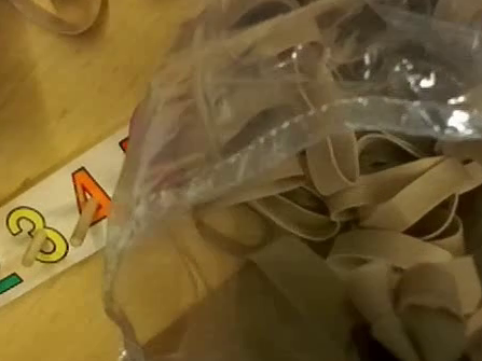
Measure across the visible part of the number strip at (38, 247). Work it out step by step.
Actual span ≈ 5.3 cm
Endpoints: (9, 202), (56, 275)
Span in pixels = √((56 - 9)² + (275 - 202)²) = 87 px
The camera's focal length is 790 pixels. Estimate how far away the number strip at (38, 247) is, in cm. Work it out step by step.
Distance = focal length × actual span / span in pixels = 790 × 5.3 / 87 = 48.1 cm
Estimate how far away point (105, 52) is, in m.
0.411
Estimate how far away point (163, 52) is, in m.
0.408
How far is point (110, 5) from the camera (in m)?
0.396
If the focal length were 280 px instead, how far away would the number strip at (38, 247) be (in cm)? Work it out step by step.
Distance = focal length × actual span / span in pixels = 280 × 5.3 / 87 = 17.1 cm
